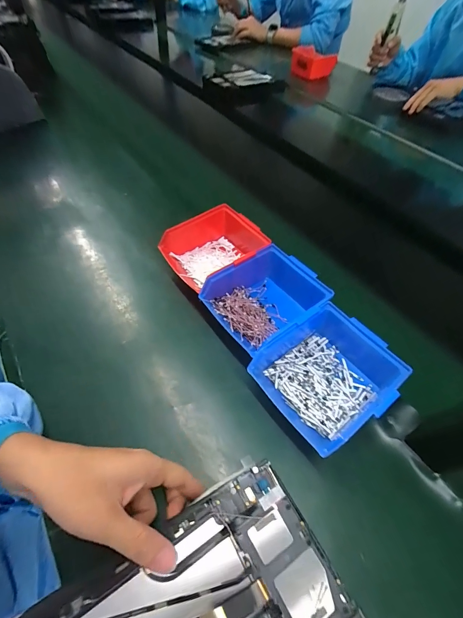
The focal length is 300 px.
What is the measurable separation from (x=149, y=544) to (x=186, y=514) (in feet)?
0.150

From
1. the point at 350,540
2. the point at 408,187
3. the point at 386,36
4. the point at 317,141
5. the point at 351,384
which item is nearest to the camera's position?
the point at 350,540

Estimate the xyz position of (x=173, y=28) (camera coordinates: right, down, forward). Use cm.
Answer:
(-32.4, -154.9, 163.7)

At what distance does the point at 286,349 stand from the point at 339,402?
89 millimetres

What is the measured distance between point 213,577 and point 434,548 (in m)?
0.253

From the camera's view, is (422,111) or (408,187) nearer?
(422,111)

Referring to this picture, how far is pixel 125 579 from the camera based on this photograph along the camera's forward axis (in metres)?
0.225

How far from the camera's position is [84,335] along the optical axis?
0.432 m

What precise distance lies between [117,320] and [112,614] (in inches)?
12.47

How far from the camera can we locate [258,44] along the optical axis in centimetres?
126.7

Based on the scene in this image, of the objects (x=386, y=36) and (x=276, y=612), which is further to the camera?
(x=386, y=36)

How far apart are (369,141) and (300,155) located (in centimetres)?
30.8

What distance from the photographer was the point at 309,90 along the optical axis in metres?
1.102

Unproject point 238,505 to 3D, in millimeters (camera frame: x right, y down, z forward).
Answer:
(6, 173, 257)

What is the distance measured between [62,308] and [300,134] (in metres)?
1.336

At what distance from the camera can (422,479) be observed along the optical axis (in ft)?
1.046

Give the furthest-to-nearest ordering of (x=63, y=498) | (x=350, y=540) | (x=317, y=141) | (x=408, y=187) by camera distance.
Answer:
(x=317, y=141) > (x=408, y=187) > (x=350, y=540) > (x=63, y=498)

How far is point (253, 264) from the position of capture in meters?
0.431

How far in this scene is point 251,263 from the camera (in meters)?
0.426

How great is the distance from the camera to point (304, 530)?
0.839 feet

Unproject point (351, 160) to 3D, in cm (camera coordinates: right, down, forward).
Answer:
(44.1, -54.7, 110.6)

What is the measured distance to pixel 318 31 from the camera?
1156mm

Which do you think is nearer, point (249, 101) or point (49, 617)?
point (49, 617)
